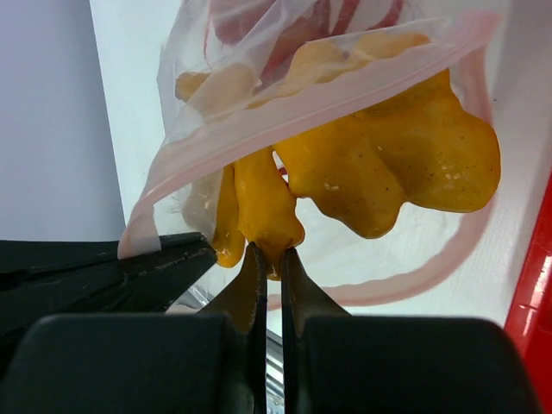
Please determine how far apart the point at (530, 340) and the zipper near (345, 90) are.
a. 18.0 centimetres b. 40.3 centimetres c. 26.9 centimetres
=> a. 18.0 centimetres
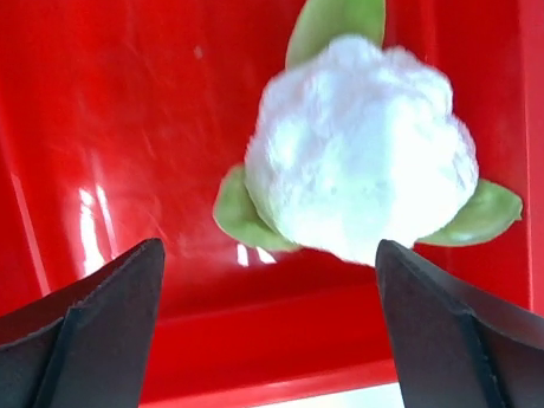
Please determine how far apart the cauliflower near (360, 150) and the red tray near (68, 56) are.
a. 16.8 centimetres b. 25.7 centimetres
=> a. 16.8 centimetres
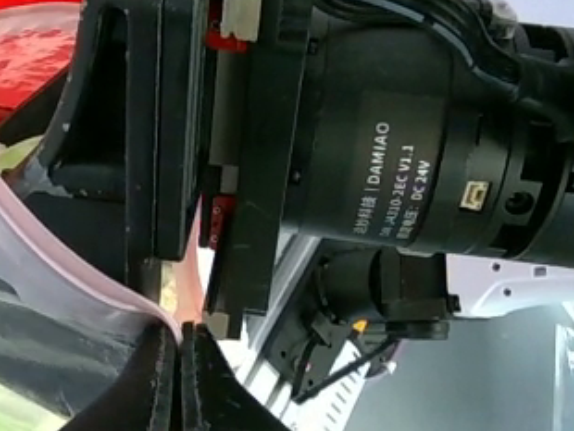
Please determine how far apart the point at (349, 78) and the pink zipper strip near (58, 295) are.
a. 4.6 centimetres b. 7.6 centimetres c. 2.7 centimetres d. 12.8 centimetres
=> b. 7.6 centimetres
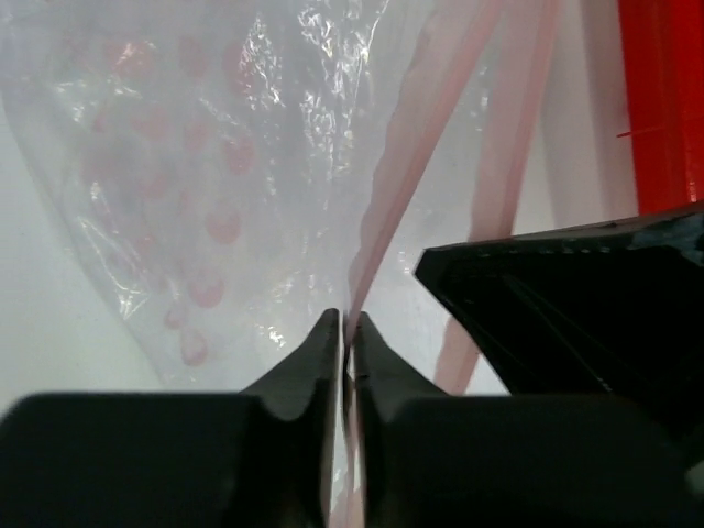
Please determine how far apart the point at (411, 417) and the pink-red zipper near (385, 197) are.
a. 91.2 centimetres b. 50.1 centimetres c. 27.5 centimetres
=> c. 27.5 centimetres
